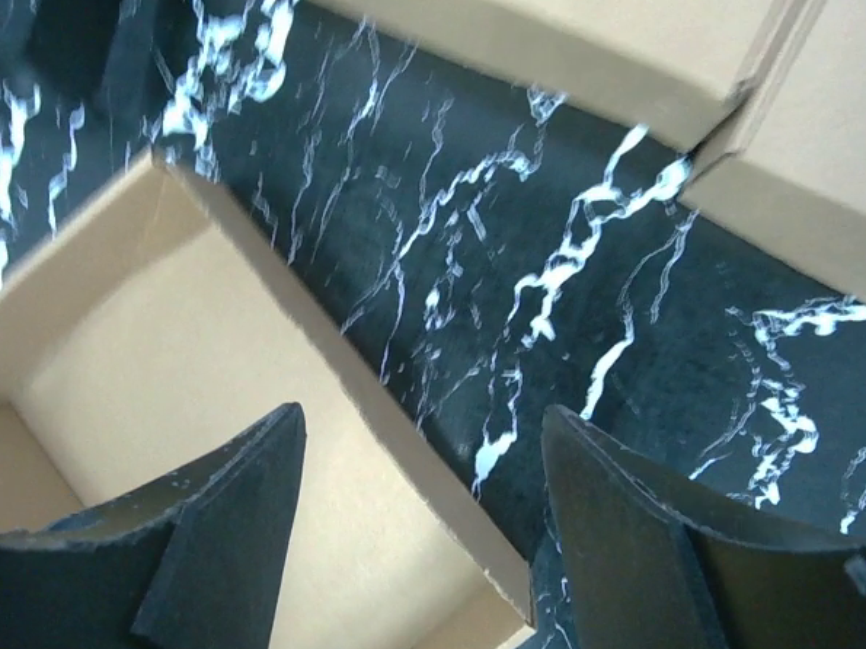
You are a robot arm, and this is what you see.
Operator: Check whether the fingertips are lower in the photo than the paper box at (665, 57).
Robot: yes
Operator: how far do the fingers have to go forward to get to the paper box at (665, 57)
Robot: 14.3 centimeters
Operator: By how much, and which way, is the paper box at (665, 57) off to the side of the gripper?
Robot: right by 9.5 centimeters
